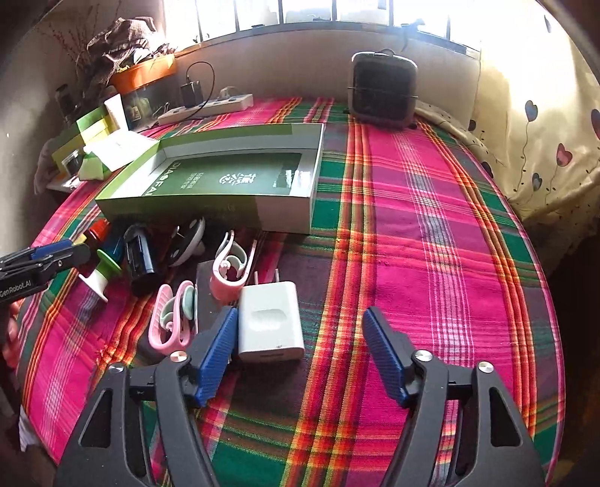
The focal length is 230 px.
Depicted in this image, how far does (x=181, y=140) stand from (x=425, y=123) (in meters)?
0.454

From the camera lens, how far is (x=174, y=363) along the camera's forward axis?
0.216 ft

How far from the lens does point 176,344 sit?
10.8 cm

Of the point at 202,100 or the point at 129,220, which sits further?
the point at 202,100

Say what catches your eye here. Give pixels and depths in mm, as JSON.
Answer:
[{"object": "dark small heater", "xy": [383, 88], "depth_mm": 286}, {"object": "white charger", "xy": [271, 325], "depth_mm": 110}, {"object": "open green box", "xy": [210, 202], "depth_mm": 163}]

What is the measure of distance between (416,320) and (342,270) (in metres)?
0.059

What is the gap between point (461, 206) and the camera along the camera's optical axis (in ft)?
0.632

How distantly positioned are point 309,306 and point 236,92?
58.7 centimetres

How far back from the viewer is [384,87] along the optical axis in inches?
11.17

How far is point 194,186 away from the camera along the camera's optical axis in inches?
9.02

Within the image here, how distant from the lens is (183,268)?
0.528 feet

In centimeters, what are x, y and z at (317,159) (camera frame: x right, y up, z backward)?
(1.5, 7.6, -18.0)

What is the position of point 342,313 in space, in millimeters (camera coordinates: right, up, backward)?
(26, -37, -133)

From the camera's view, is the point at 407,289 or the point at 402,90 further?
the point at 402,90

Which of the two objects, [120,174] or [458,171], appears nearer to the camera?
[120,174]

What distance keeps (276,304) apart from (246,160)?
0.664 ft

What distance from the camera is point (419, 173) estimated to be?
0.233 meters

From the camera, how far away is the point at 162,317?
121 mm
